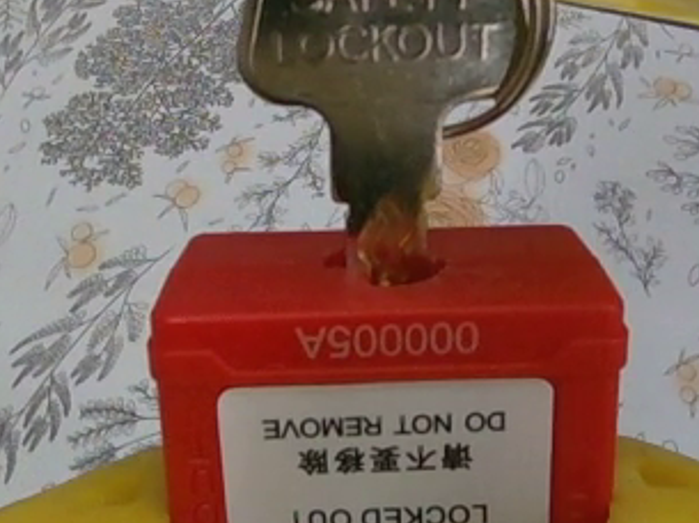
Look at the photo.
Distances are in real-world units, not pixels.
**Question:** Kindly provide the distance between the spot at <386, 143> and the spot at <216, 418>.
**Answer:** 0.027 m

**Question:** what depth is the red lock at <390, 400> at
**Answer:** 0.075 m

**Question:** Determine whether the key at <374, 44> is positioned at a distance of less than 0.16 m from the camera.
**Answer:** yes

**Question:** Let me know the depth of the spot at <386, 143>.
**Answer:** 0.072 m

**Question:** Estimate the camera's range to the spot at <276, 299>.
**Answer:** 0.075 m

